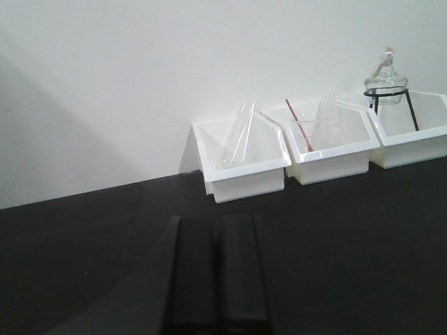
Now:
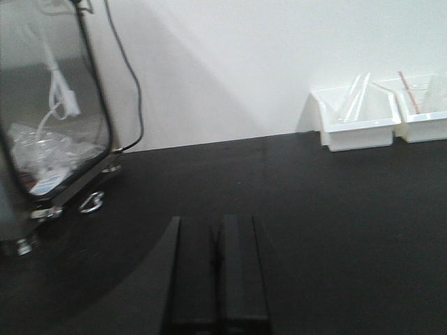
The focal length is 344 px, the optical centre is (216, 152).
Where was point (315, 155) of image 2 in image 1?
[198, 208]
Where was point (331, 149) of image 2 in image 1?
[216, 200]
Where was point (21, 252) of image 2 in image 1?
out of view
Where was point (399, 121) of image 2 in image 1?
[290, 163]
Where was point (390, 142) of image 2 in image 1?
[282, 186]
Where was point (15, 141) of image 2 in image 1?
out of view
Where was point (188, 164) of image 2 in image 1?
[27, 237]
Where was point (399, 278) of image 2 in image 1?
out of view
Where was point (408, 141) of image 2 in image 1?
[302, 183]
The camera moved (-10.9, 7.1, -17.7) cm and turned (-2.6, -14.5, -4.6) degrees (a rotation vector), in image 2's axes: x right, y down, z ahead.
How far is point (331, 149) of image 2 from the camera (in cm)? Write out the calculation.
Same point in image 1: (216, 200)
Lens distortion: small
With the camera's turn undone = (216, 200) rotated by (2.6, 14.5, 4.6) degrees = (301, 189)
Disparity in y = 189 - 149 = 40 px
Pixels from centre = 189 - 152 = 37 px
Depth = (focal length · move down - pixels from centre · move ahead) / disparity = (344 · 7.1 - 37 · (-17.7)) / 40 = (2442.4 - (-654.9)) / 40 = 3097.3 / 40 = 77.4 cm
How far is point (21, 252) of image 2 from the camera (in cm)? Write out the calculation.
Same point in image 1: out of view, so can't triangulate
Estimated depth ≈ 56.2 cm
